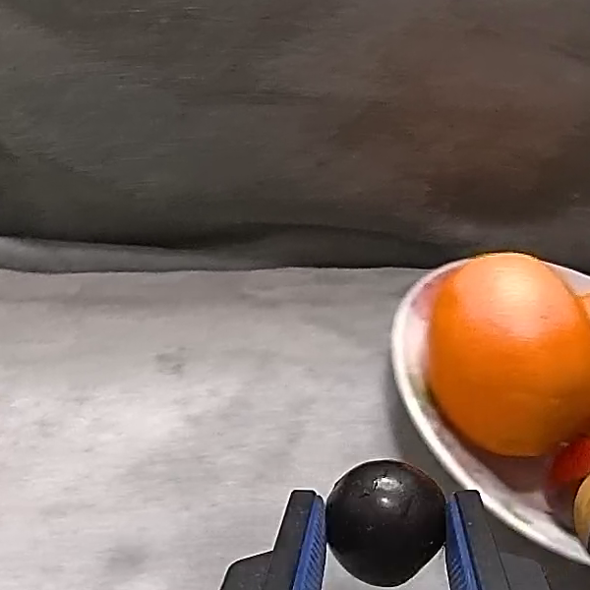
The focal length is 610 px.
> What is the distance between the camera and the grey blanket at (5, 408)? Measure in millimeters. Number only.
197
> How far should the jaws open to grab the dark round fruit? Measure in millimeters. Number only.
27
